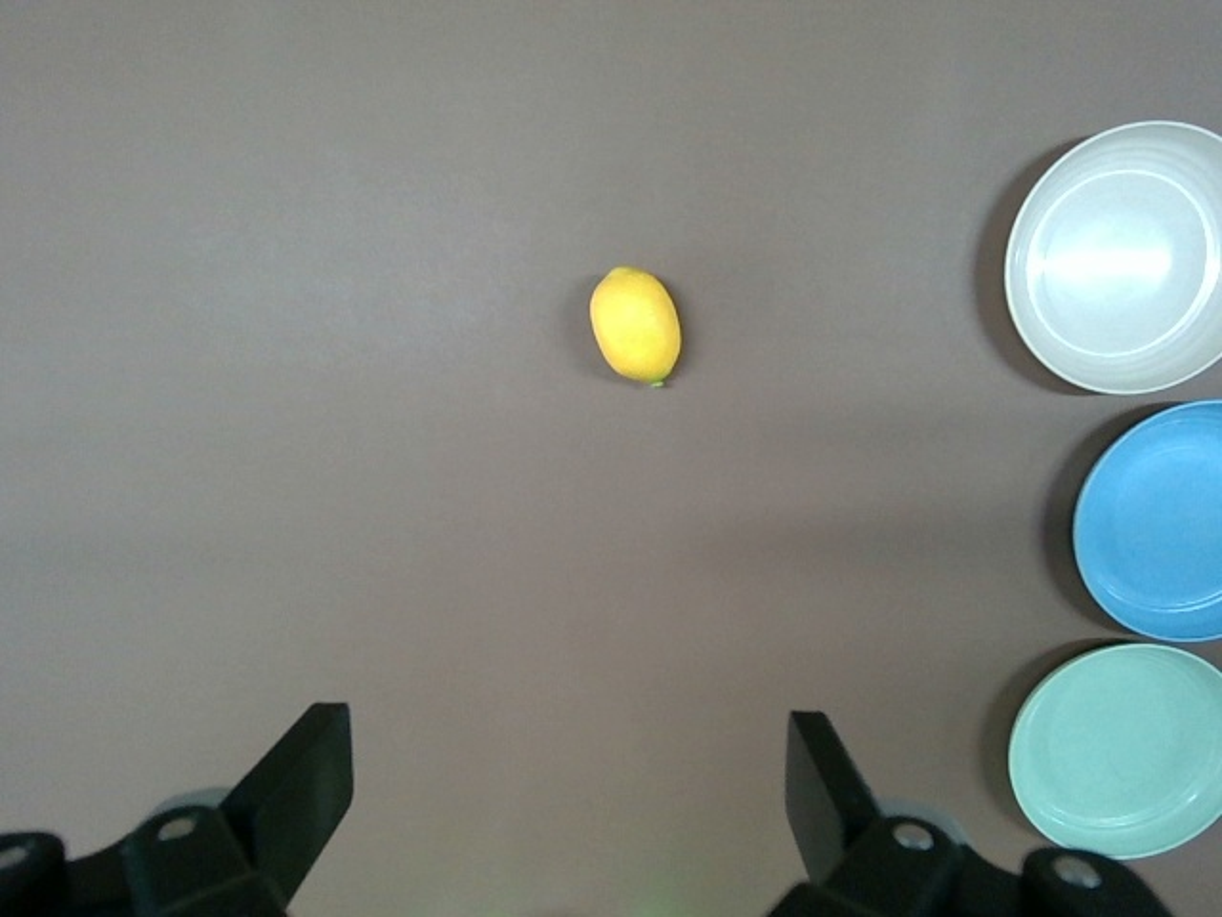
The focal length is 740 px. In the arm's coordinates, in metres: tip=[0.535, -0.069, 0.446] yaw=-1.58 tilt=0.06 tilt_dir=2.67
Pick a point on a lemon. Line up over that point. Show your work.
Lemon: pixel (634, 316)
Going straight down, the gripper lands at: (619, 465)
Offset right in the image ≈ 0.014 m
Offset up in the image ≈ 0.116 m
Image right, in the arm's axes = (cos(yaw), sin(yaw)) = (cos(-1.58), sin(-1.58)) = (-0.009, -1.000)
Image up, in the arm's axes = (-sin(yaw), cos(yaw)) = (1.000, -0.009)
Move = offset right * image right + offset up * image up = 0.014 * (-0.009, -1.000) + 0.116 * (1.000, -0.009) = (0.116, -0.015) m
Goal = tip + move = (0.535, -0.069) + (0.116, -0.015) = (0.651, -0.084) m
Length of the move = sqrt(0.116^2 + (-0.015)^2) = 0.117 m
Lined up already (within 0.02 m)? 0.117 >= 0.02, so no
